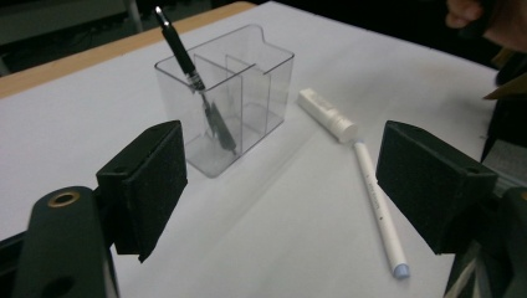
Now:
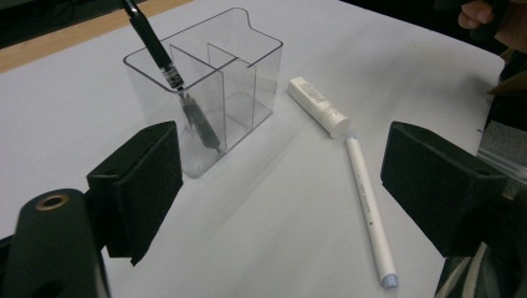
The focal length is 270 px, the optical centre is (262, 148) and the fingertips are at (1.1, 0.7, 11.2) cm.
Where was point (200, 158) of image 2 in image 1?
[218, 159]
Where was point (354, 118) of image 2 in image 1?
[361, 125]
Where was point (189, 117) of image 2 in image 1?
[210, 120]
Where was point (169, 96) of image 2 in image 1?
[194, 98]
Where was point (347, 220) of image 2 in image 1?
[357, 216]
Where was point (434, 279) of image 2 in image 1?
[445, 272]
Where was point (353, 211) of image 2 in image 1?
[363, 208]
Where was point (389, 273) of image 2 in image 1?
[400, 263]
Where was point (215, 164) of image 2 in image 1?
[231, 165]
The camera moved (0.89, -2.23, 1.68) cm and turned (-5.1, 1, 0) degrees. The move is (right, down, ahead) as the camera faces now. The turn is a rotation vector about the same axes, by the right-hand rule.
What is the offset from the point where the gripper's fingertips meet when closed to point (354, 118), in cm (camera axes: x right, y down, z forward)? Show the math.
In image 1: (361, 125)
Lens distortion: small
Corrected for the turn = (361, 125) rotated by (5.1, -1, 0) degrees = (357, 101)
Parallax in y = 101 - 118 = -17 px
Pixels from centre = 101 - 148 = -47 px
Depth = (focal length · move down - pixels from centre · move ahead) / parallax = (270 · (-2.23) - (-47) · 1.68) / (-17) = (-602.1 - (-78.96)) / (-17) = -523.14 / (-17) = 30.8 cm
Right of the camera = (x - centre x) · depth / focal length = (354 - 262) · 30.8 / 270 = 10.5 cm
Down from the camera = (y - centre y) · depth / focal length = (118 - 148) · 30.8 / 270 = -3.4 cm
From the fingertips = (right, down, depth) - fingertips = (10.5, -3.4, 30.8) - (1.1, 0.7, 11.2) = (9.4, -4.1, 19.6) cm
Between the fingers? no
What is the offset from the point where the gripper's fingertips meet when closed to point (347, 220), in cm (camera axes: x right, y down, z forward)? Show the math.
In image 1: (357, 216)
Lens distortion: small
Corrected for the turn = (357, 216) rotated by (5.1, -1, 0) degrees = (350, 191)
Parallax in y = 191 - 220 = -29 px
Pixels from centre = 191 - 148 = 43 px
Depth = (focal length · move down - pixels from centre · move ahead) / parallax = (270 · (-2.23) - 43 · 1.68) / (-29) = (-602.1 - 72.24) / (-29) = -674.34 / (-29) = 23.3 cm
Right of the camera = (x - centre x) · depth / focal length = (347 - 262) · 23.3 / 270 = 7.3 cm
Down from the camera = (y - centre y) · depth / focal length = (220 - 148) · 23.3 / 270 = 6.2 cm
From the fingertips = (right, down, depth) - fingertips = (7.3, 6.2, 23.3) - (1.1, 0.7, 11.2) = (6.2, 5.5, 12.1) cm
Between the fingers? no
